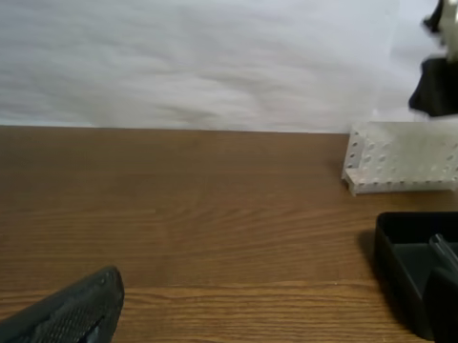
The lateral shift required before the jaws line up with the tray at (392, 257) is 0.110 m right.
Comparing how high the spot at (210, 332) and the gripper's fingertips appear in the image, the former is lower.
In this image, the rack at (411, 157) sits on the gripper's right.
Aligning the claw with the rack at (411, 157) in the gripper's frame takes 0.180 m right and 0.105 m down.
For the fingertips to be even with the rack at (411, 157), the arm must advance 0.348 m.
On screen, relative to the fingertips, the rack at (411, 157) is higher.
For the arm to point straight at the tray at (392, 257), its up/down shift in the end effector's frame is 0.140 m down.
